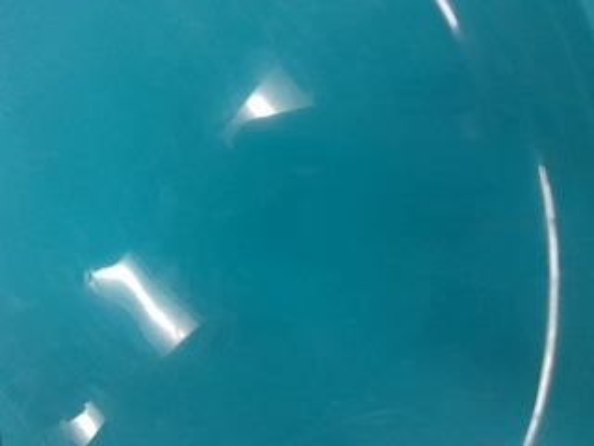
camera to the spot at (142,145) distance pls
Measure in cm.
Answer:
Close to 8.8 centimeters.
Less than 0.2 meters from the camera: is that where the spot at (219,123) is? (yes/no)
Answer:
Yes
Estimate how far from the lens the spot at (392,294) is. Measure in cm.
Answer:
7.9 centimeters, roughly.
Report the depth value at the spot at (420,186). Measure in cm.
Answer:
The camera is 7.4 centimeters from the spot at (420,186).
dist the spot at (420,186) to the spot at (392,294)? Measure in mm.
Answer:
I get 16 millimeters.
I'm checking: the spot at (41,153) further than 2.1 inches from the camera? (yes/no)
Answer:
Yes
